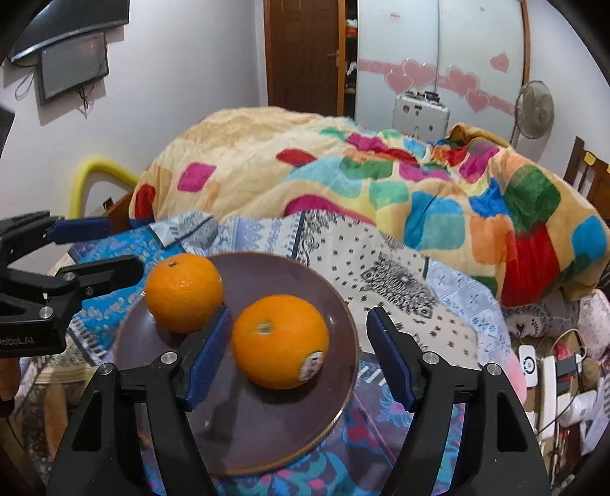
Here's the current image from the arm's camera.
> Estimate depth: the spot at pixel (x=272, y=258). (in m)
Close to 0.222 meters.
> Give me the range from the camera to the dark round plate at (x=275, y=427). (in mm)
About 118 millimeters.
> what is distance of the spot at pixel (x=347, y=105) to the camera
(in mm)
Its depth is about 1600 millimeters.
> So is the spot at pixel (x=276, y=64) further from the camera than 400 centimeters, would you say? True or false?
False
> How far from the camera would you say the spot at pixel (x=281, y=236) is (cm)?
I'd say 33.3 centimeters.
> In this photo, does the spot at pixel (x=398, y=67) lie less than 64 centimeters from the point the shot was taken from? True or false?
False
